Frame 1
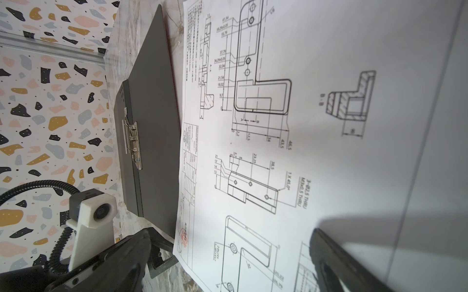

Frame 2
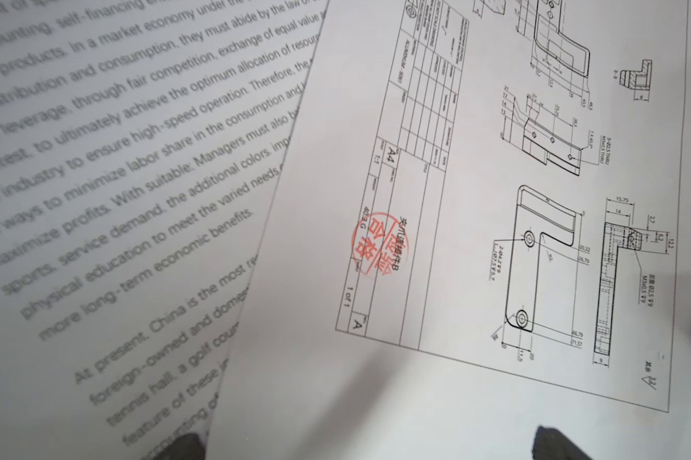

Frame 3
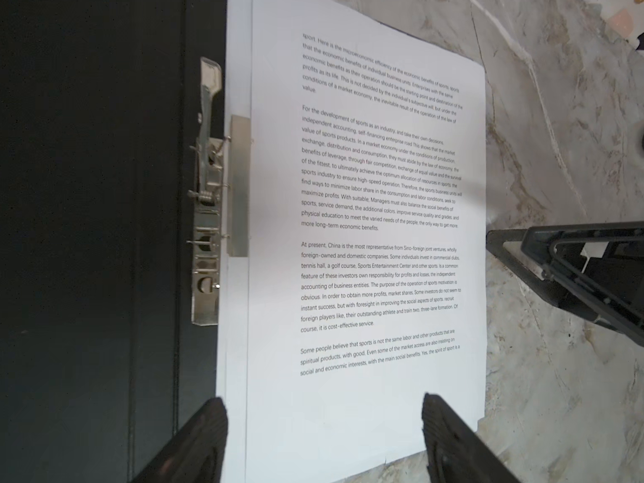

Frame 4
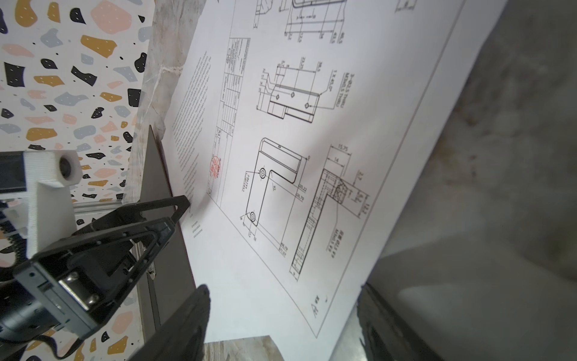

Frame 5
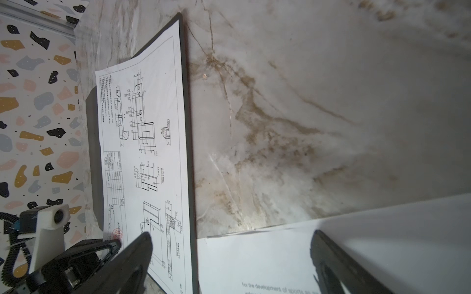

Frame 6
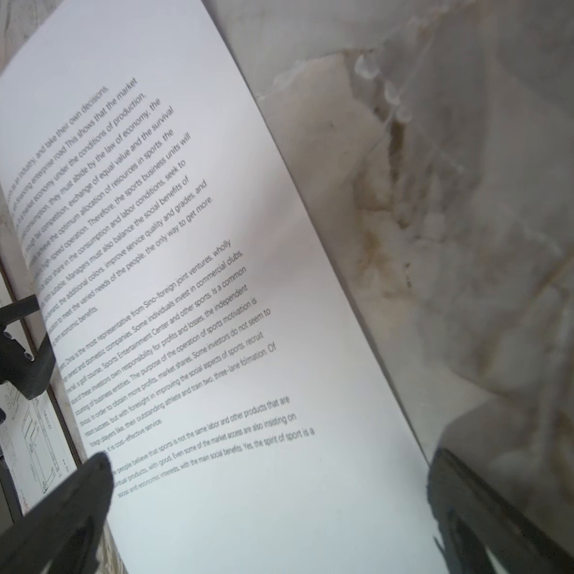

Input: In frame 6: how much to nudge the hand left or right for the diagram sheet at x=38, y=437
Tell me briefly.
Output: Maybe 230 mm left.
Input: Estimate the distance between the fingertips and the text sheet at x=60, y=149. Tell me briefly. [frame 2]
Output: 106 mm, roughly.
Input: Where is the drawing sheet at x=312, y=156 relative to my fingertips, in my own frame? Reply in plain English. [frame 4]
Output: 17 mm right, 45 mm up and 49 mm forward from the fingertips.
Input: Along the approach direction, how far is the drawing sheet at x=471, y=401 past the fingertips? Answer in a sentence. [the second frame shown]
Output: I'd say 37 mm.
